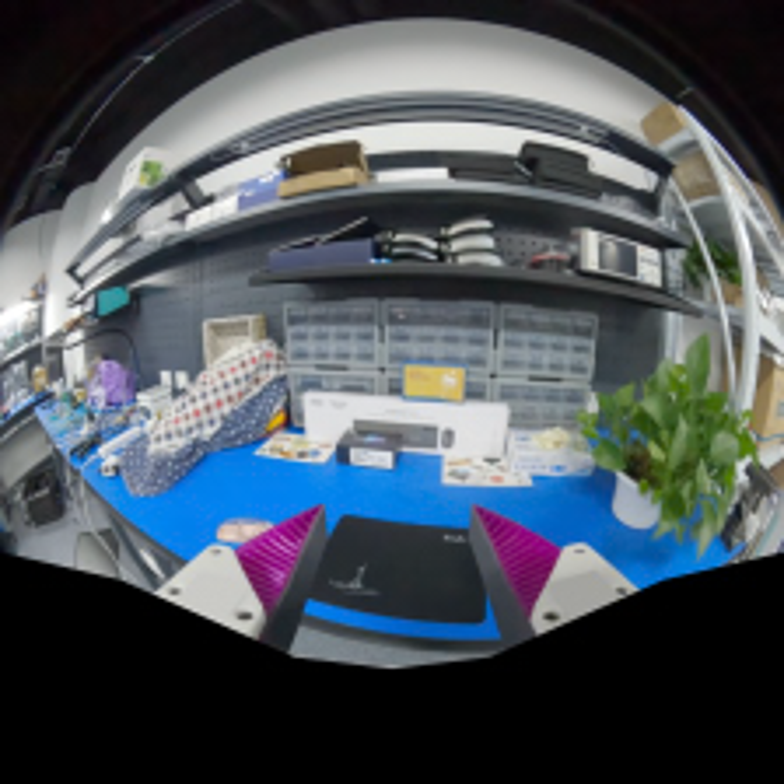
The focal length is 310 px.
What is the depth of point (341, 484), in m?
0.649
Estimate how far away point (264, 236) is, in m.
0.935
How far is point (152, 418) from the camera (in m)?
0.865
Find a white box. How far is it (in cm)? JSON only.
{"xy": [470, 428], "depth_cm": 74.7}
